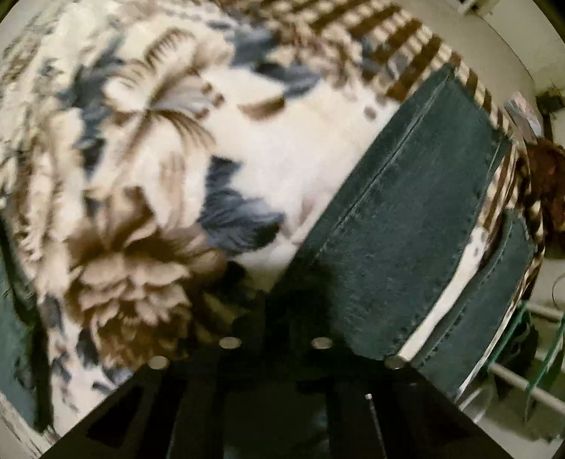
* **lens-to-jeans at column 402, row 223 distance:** 0.17 m
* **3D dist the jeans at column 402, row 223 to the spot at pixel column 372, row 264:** 0.04 m
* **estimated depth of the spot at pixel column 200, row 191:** 0.16 m
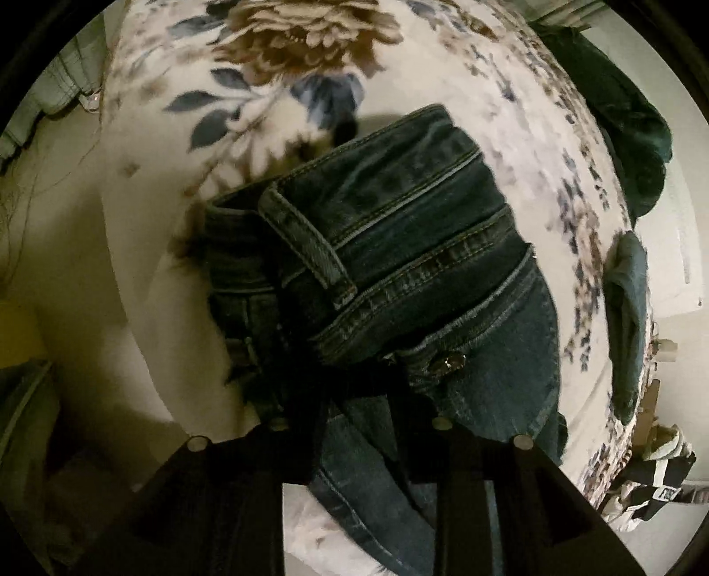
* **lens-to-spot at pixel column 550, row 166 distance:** 0.21 m
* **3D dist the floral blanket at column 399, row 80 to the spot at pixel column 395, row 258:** 0.14 m
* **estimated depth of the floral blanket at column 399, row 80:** 0.15 m
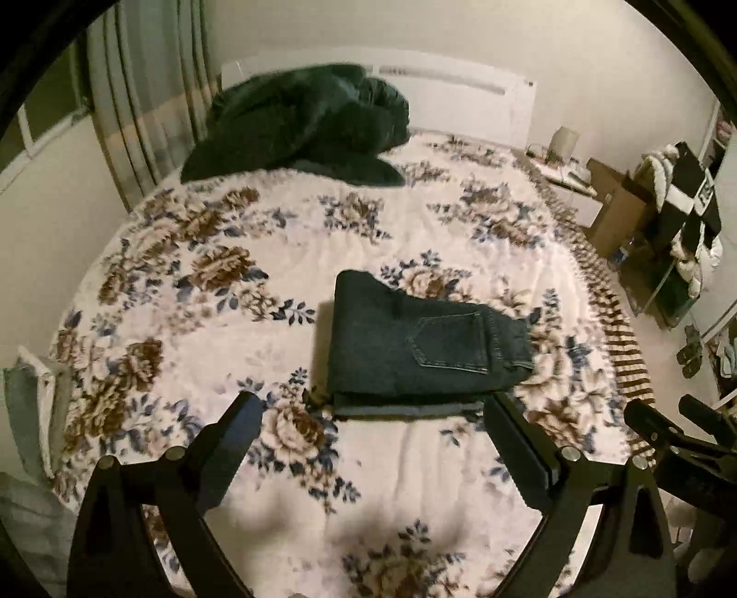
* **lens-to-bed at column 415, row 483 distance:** 0.36 m
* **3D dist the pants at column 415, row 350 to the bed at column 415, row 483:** 0.21 m
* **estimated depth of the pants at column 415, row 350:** 0.41 m
